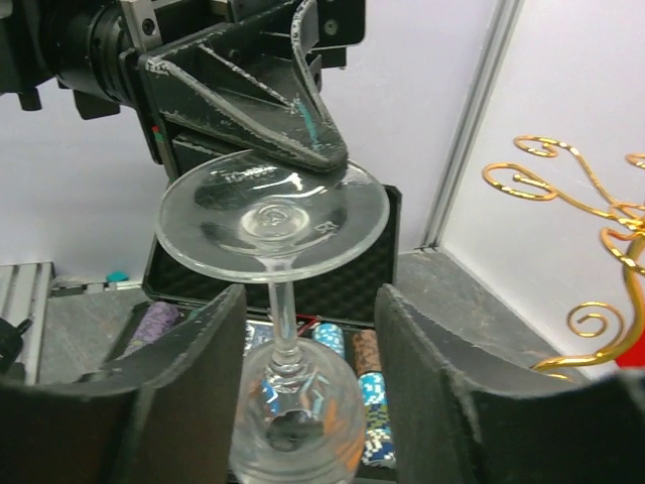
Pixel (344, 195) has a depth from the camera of 0.138 m.
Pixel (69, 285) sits 0.659 m from the camera.
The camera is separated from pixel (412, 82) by 0.749 m.
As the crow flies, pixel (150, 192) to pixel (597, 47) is 0.688 m.
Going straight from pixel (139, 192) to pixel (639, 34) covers 0.727 m.
